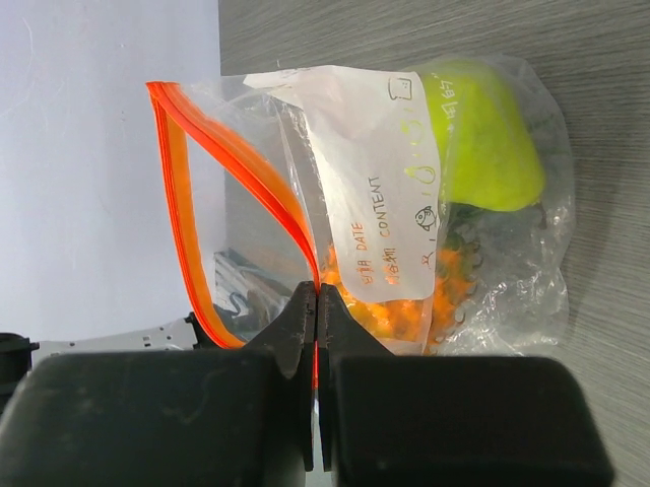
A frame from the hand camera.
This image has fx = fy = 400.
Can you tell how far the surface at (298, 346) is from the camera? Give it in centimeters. 8.5
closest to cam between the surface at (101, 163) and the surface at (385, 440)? surface at (385, 440)
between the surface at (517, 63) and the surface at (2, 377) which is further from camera surface at (2, 377)
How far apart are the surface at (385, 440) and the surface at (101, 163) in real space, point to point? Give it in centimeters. 84.2
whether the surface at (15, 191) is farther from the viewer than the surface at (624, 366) Yes.
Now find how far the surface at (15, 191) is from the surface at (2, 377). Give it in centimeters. 38.3
